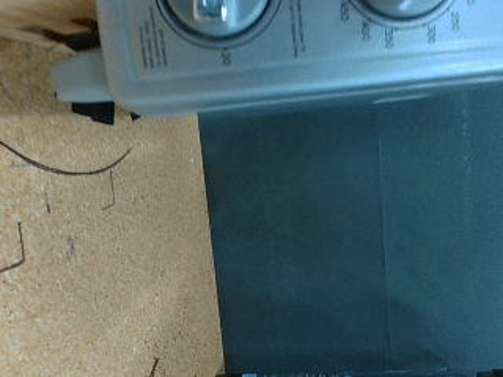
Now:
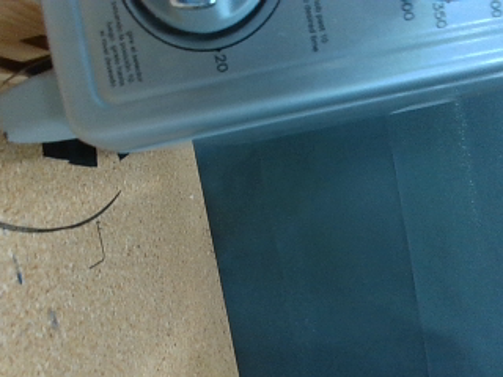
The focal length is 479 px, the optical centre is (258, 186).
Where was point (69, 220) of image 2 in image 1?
[89, 167]
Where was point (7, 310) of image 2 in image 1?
[37, 231]
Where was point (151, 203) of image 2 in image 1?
[156, 162]
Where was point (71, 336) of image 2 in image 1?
[84, 261]
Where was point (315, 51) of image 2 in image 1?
[295, 56]
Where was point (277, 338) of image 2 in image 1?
[257, 293]
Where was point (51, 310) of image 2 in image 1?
[70, 237]
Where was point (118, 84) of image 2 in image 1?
[149, 66]
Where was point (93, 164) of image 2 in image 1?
[110, 122]
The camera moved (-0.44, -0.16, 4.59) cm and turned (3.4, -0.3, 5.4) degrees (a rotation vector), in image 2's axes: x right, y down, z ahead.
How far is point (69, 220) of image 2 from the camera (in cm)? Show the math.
Same point in image 1: (89, 167)
Lens distortion: small
With the camera's turn undone = (89, 167) rotated by (-3.4, 0.3, -5.4) degrees = (92, 211)
Shift in x = 92 − 69 = 23 px
Pixels from centre = 92 − 258 = -166 px
Depth = (focal length × move right − pixels from centre × move ahead) ÷ shift = (479 × (-0.44) − (-166) × 4.59) ÷ 23 = (-210.76 − (-761.94)) ÷ 23 = 551.18 ÷ 23 = 24.0 cm
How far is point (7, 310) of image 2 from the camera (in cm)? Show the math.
Same point in image 1: (37, 231)
Lens distortion: small
With the camera's turn undone = (37, 231) rotated by (-3.4, 0.3, -5.4) degrees = (45, 280)
Shift in x = 45 − 7 = 38 px
Pixels from centre = 45 − 258 = -213 px
Depth = (focal length × move right − pixels from centre × move ahead) ÷ shift = (479 × (-0.44) − (-213) × 4.59) ÷ 38 = (-210.76 − (-977.67)) ÷ 38 = 766.91 ÷ 38 = 20.2 cm
